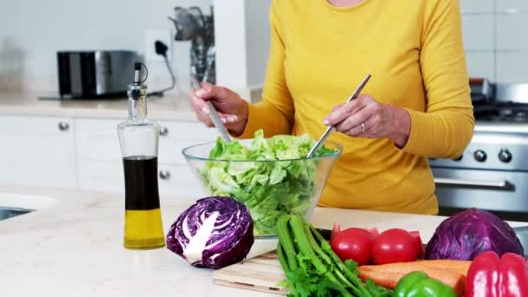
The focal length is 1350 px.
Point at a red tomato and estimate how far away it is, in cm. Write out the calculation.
Position in the image: (394, 247)
Edges: (372, 249), (417, 245)
Apparent size = sqrt((417 - 372)^2 + (249 - 245)^2) = 45 px
Real size: about 6.9 cm
Distance from the camera = focal length * real size / apparent size = 1350 * 6.9 / 45 = 207.0 cm
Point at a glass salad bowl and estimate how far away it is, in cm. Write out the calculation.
Position in the image: (266, 175)
Edges: (188, 163), (326, 179)
Apparent size = sqrt((326 - 188)^2 + (179 - 163)^2) = 139 px
Real size: about 23.4 cm
Distance from the camera = focal length * real size / apparent size = 1350 * 23.4 / 139 = 227.3 cm
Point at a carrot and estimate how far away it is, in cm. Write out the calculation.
Position in the image: (406, 267)
Edges: (358, 269), (465, 278)
Apparent size = sqrt((465 - 358)^2 + (278 - 269)^2) = 107 px
Real size: about 16.0 cm
Distance from the camera = focal length * real size / apparent size = 1350 * 16.0 / 107 = 201.9 cm
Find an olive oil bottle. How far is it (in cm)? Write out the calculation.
Position in the image: (140, 172)
Edges: (136, 62), (145, 248)
Apparent size = sqrt((145 - 136)^2 + (248 - 62)^2) = 186 px
Real size: about 31.3 cm
Distance from the camera = focal length * real size / apparent size = 1350 * 31.3 / 186 = 227.2 cm
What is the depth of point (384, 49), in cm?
258.4
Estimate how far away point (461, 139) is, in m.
2.525
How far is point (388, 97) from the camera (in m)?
2.594
